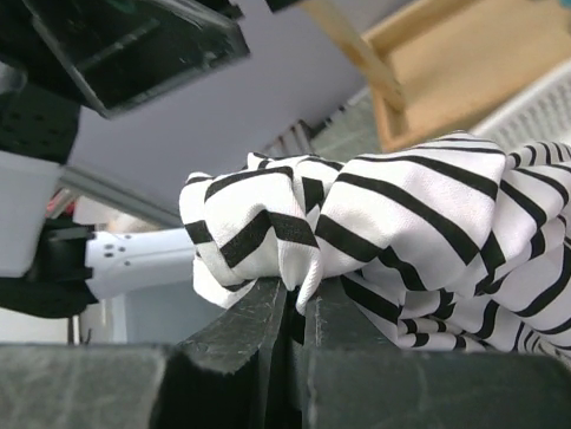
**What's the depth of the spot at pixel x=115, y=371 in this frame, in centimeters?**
Roughly 3.4 cm.

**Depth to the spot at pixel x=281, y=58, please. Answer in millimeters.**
Estimated at 720 mm.

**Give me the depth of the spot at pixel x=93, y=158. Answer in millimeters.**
Maybe 775 mm.

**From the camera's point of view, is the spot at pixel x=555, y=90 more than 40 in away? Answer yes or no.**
No

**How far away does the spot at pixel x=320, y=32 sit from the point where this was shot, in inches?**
The camera is 27.5 in from the spot at pixel x=320, y=32.

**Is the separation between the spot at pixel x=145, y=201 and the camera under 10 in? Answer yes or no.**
No

